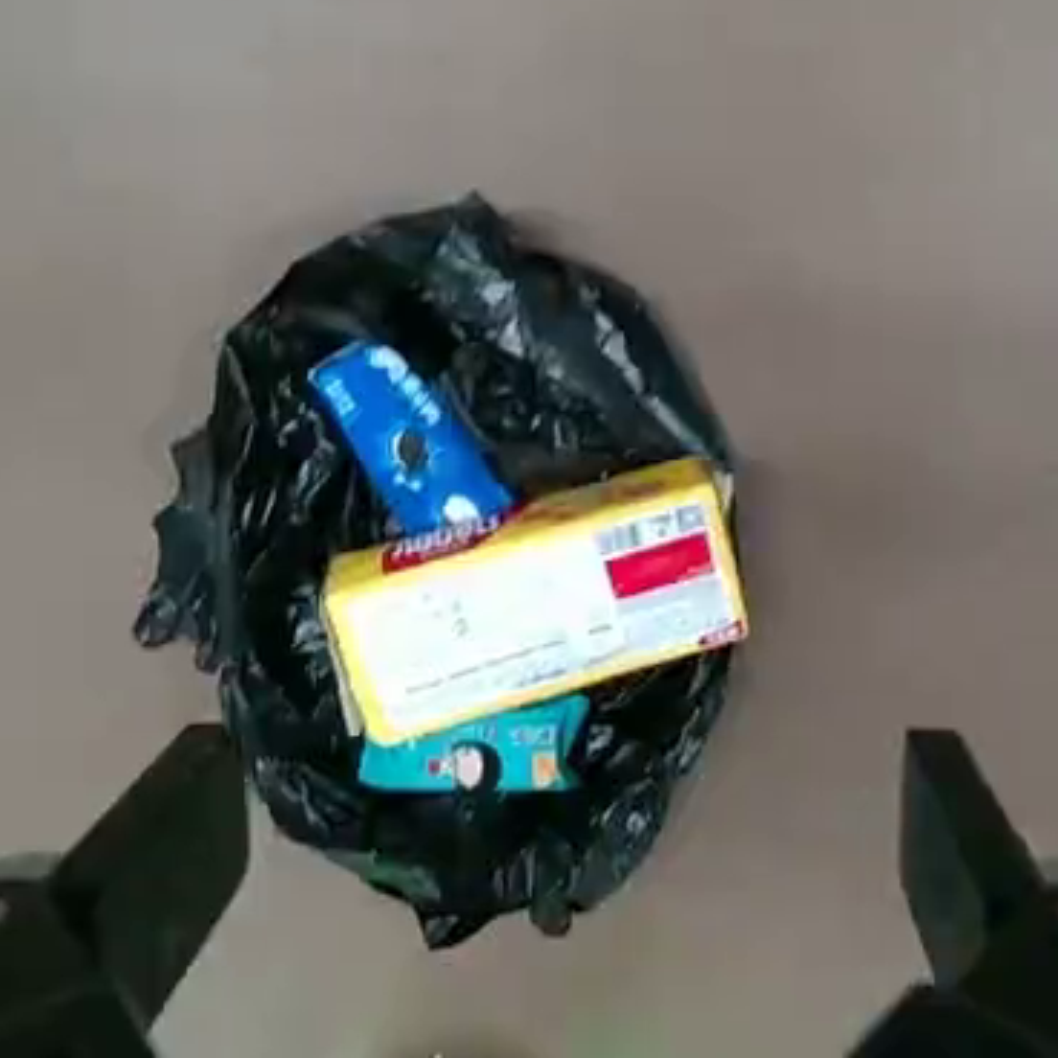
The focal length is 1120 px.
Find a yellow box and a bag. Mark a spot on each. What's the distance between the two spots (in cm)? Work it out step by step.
Yellow box: pixel (472, 619), depth ≈ 55.6 cm
Bag: pixel (556, 360), depth ≈ 54.0 cm
Difference in the image plane ≈ 13.6 cm
Depth difference = 55.6 - 54.0 = 1.6 cm
Total distance = √(difference in the image plane² + depth difference²) = √(13.6² + 1.6²) = 13.7 cm
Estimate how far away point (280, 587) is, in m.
0.622
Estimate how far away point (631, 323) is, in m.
0.593
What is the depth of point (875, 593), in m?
0.663
